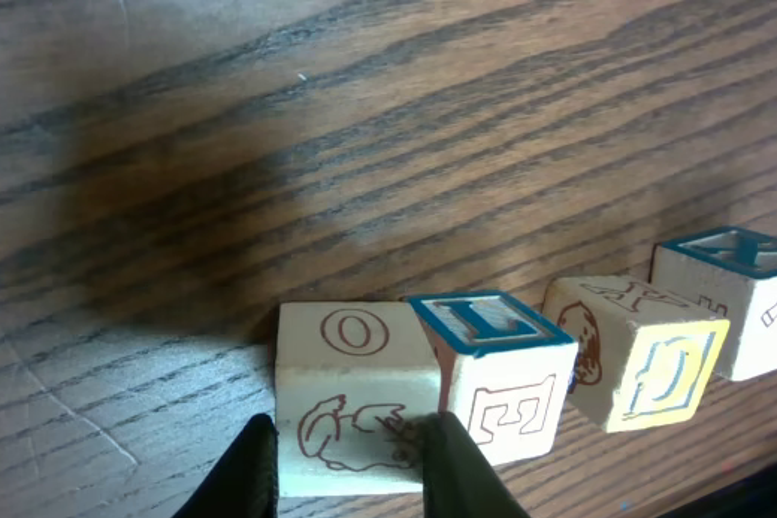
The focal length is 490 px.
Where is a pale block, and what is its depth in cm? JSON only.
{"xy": [357, 367], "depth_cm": 8.8}
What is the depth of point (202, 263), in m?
0.104
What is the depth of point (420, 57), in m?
0.102
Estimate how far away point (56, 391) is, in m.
0.105
